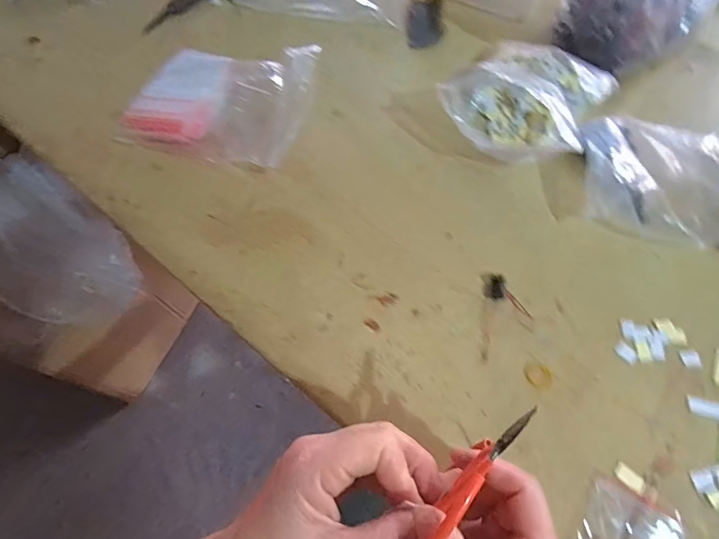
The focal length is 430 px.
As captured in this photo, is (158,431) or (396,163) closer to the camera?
(396,163)

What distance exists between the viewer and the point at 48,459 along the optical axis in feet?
3.486

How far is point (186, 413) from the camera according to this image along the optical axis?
3.574 ft

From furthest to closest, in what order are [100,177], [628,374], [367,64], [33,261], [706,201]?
1. [33,261]
2. [367,64]
3. [100,177]
4. [706,201]
5. [628,374]

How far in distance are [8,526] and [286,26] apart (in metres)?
1.203

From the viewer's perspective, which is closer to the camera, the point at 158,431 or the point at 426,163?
the point at 426,163

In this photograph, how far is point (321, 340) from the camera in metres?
0.358

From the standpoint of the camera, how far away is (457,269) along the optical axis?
0.379m

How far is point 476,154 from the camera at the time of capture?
433 mm

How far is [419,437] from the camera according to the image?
314mm

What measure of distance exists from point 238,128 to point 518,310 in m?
0.333

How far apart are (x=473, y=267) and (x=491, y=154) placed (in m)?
0.132

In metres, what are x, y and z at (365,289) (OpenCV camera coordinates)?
(0.007, 0.018, 0.376)

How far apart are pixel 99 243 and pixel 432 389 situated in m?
0.652

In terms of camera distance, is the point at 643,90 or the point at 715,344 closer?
the point at 715,344

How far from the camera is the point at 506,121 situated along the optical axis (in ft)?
1.466

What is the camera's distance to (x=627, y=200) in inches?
14.55

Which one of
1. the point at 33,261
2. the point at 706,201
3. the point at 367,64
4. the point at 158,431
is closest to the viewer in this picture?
the point at 706,201

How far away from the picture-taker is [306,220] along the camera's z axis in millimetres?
416

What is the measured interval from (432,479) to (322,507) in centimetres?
6.4

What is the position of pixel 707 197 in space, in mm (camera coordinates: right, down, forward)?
(315, -65, 361)

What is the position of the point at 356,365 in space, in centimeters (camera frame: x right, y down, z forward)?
(-0.1, 7.6, 34.3)

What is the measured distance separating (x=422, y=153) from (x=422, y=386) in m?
0.239
